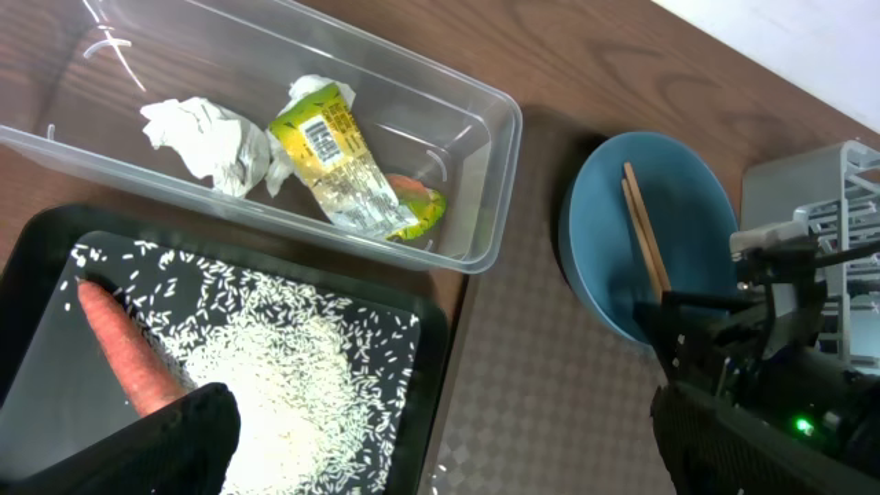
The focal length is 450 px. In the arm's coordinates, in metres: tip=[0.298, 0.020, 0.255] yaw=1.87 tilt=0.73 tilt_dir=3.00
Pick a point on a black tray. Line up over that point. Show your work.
Black tray: pixel (62, 224)
Where the gripper would land: (317, 354)
Offset right in the picture ~ -0.169 m
Offset up in the picture ~ 0.084 m
Picture right, in the arm's axes = (cos(yaw), sin(yaw)) = (cos(1.87), sin(1.87)) = (-0.295, 0.956)
Picture up, in the arm's axes = (-sin(yaw), cos(yaw)) = (-0.956, -0.295)
Move = offset right * picture right + offset up * picture up = -0.169 * (-0.295, 0.956) + 0.084 * (-0.956, -0.295) = (-0.030, -0.186) m
Target = tip + move = (0.298, 0.020) + (-0.030, -0.186) = (0.268, -0.166) m
Distance to move = sqrt((-0.030)**2 + (-0.186)**2) = 0.188 m
Already lined up (within 0.02 m)? 0.188 >= 0.02, so no
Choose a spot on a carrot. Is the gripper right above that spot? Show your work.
Carrot: pixel (151, 387)
Where the gripper would land: (317, 354)
Offset right in the picture ~ -0.102 m
Offset up in the picture ~ -0.019 m
Picture right, in the arm's axes = (cos(yaw), sin(yaw)) = (cos(1.87), sin(1.87)) = (-0.295, 0.956)
Picture up, in the arm's axes = (-sin(yaw), cos(yaw)) = (-0.956, -0.295)
Move = offset right * picture right + offset up * picture up = -0.102 * (-0.295, 0.956) + (-0.019) * (-0.956, -0.295) = (0.048, -0.092) m
Target = tip + move = (0.298, 0.020) + (0.048, -0.092) = (0.346, -0.072) m
Distance to move = sqrt(0.048**2 + (-0.092)**2) = 0.104 m
Lined up (within 0.02 m)? 0.104 >= 0.02, so no
